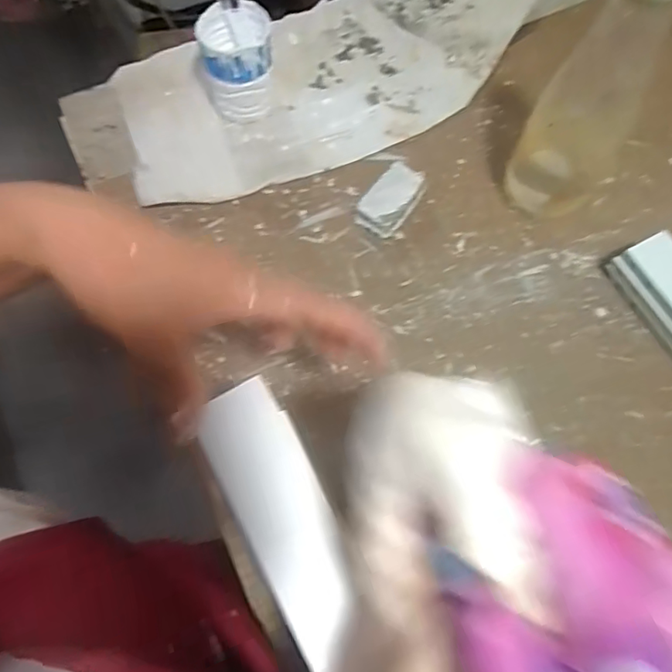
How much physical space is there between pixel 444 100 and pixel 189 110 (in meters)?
0.260

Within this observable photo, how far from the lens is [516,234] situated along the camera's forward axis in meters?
0.493

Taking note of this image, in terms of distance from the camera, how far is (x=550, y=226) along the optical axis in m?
0.494

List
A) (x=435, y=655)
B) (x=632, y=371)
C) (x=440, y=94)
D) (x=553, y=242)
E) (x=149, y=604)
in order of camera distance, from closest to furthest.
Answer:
(x=435, y=655), (x=149, y=604), (x=632, y=371), (x=553, y=242), (x=440, y=94)

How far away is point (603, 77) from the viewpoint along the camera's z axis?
356mm

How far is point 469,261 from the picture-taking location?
0.487 meters

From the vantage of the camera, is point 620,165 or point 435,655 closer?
point 435,655

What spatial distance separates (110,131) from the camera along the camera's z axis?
0.560 meters

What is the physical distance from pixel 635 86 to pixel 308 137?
296mm

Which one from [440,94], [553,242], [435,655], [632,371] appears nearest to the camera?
[435,655]

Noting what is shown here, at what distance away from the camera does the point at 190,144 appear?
1.767 ft

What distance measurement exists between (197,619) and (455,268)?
34.2 centimetres

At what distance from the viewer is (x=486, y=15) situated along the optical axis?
59.4cm

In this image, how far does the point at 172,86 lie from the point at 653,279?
501mm

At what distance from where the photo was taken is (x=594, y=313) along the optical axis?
0.464m

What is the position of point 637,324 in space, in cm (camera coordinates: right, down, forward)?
(26.5, -1.0, 46.2)

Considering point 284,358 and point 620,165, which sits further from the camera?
point 620,165

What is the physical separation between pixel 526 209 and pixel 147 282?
382 mm

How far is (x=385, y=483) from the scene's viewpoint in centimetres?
17.4

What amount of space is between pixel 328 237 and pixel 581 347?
0.799 feet

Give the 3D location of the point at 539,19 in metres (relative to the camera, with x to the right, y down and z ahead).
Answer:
(0.226, -0.352, 0.588)

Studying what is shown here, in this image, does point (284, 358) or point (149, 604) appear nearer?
point (149, 604)

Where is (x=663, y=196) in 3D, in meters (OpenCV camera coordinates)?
(0.317, -0.135, 0.507)
